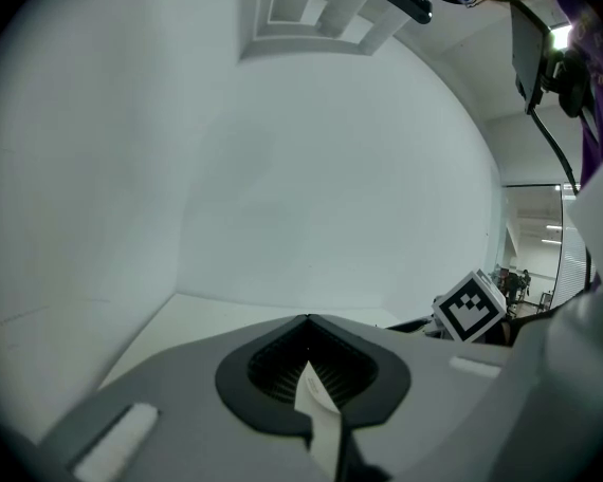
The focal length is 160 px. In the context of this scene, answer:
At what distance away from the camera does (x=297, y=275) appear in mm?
509

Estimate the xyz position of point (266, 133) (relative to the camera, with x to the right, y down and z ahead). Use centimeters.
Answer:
(-11.2, -32.8, 43.1)

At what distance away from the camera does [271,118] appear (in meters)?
0.428

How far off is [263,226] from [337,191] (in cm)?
26.6

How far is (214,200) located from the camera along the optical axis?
1.375 feet

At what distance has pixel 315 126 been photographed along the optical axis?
0.466 meters

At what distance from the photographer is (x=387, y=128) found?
537 millimetres

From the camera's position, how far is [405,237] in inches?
24.12

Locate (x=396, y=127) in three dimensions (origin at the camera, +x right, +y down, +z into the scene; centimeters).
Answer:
(41.1, -50.8, 54.8)

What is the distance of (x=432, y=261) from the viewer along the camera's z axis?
2.253ft

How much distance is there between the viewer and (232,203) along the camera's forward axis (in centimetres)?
43.3

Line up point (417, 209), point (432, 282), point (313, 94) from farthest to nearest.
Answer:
point (432, 282) > point (417, 209) > point (313, 94)

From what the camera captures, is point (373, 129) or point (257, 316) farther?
point (373, 129)

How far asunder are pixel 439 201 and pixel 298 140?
771 mm

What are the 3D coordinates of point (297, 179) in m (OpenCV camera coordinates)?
(-0.013, -0.191, 0.473)

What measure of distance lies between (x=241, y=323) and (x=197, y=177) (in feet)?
1.381

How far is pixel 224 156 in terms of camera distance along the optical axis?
411 millimetres

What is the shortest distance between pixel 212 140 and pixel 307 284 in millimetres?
541

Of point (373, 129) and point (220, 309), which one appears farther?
point (373, 129)

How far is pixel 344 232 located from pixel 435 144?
0.769 metres

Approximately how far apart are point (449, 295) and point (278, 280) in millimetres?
435

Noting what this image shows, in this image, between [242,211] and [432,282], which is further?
[432,282]

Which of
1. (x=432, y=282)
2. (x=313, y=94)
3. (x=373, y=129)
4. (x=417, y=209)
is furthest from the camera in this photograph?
(x=432, y=282)
